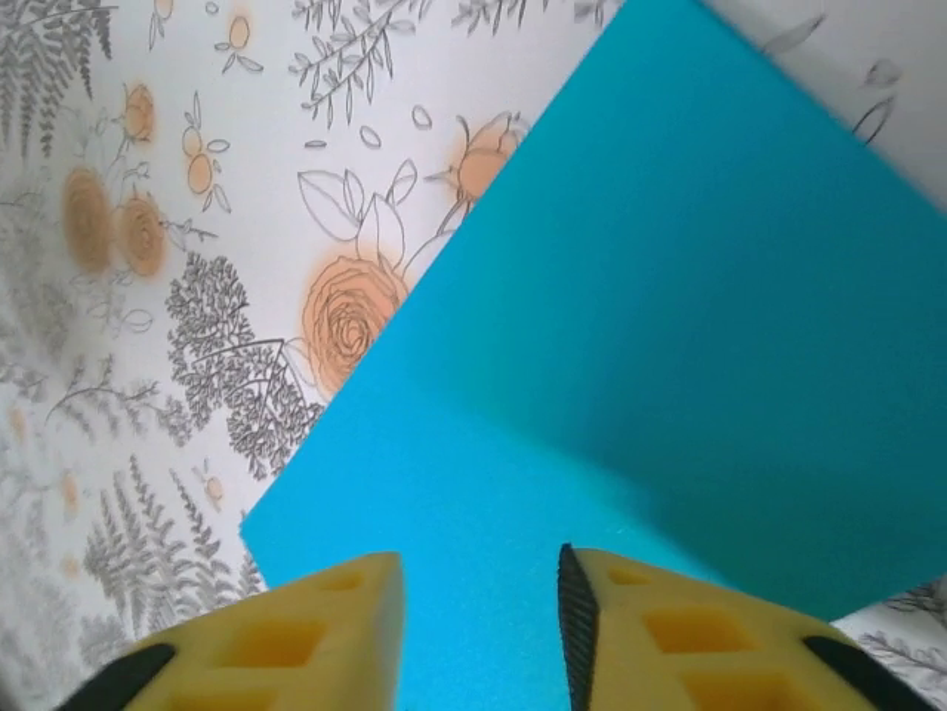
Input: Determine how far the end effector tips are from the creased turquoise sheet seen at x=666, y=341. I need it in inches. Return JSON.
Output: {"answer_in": 2.0}
